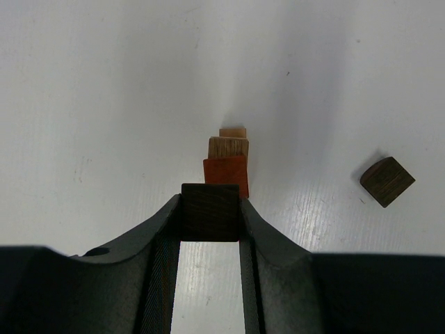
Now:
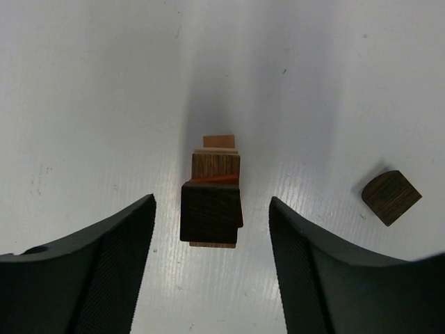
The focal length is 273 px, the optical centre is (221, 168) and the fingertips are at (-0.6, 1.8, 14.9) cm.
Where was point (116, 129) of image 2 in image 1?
[145, 125]
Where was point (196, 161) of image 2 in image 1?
[212, 144]
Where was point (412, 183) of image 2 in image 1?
[406, 168]
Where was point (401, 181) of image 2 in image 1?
[395, 166]
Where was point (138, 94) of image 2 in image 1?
[164, 96]
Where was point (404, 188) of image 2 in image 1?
[398, 173]
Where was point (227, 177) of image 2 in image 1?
[237, 157]
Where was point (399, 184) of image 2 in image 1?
[393, 169]
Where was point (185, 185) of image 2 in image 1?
[202, 159]
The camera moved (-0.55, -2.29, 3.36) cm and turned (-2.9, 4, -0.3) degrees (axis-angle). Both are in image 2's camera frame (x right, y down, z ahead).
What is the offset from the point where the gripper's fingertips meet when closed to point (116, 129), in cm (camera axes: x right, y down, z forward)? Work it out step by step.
Match in image 1: (145, 125)
Lens distortion: small
With the camera's turn undone = (145, 125) rotated by (2.9, -4, 0.3) degrees = (123, 109)
Shift in y = 109 - 129 = -20 px
Pixels from centre = 109 - 168 = -59 px
Depth = (focal length * move down - pixels from centre * move ahead) / shift = (273 * (-2.29) - (-59) * 3.36) / (-20) = (-625.17 - (-198.24)) / (-20) = -426.93 / (-20) = 21.3 cm
Right of the camera = (x - centre x) * depth / focal length = (116 - 221) * 21.3 / 273 = -8.2 cm
Down from the camera = (y - centre y) * depth / focal length = (129 - 168) * 21.3 / 273 = -3.0 cm
Offset = (right, down, depth) - fingertips = (-8.2, -3.0, 21.3) - (-0.6, 1.8, 14.9) = (-7.6, -4.8, 6.4) cm
Would closing now pinch that exact spot? no
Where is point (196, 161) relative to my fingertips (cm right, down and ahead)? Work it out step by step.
Match in image 1: (212, 144)
Lens distortion: small
With the camera's turn undone = (212, 144) rotated by (2.9, -4, 0.3) degrees = (193, 130)
Shift in y = 130 - 161 = -31 px
Pixels from centre = 130 - 168 = -38 px
Depth = (focal length * move down - pixels from centre * move ahead) / shift = (273 * (-2.29) - (-38) * 3.36) / (-31) = (-625.17 - (-127.68)) / (-31) = -497.49 / (-31) = 16.0 cm
Right of the camera = (x - centre x) * depth / focal length = (196 - 221) * 16.0 / 273 = -1.5 cm
Down from the camera = (y - centre y) * depth / focal length = (161 - 168) * 16.0 / 273 = -0.4 cm
Offset = (right, down, depth) - fingertips = (-1.5, -0.4, 16.0) - (-0.6, 1.8, 14.9) = (-0.9, -2.2, 1.1) cm
Would closing now pinch that exact spot? no
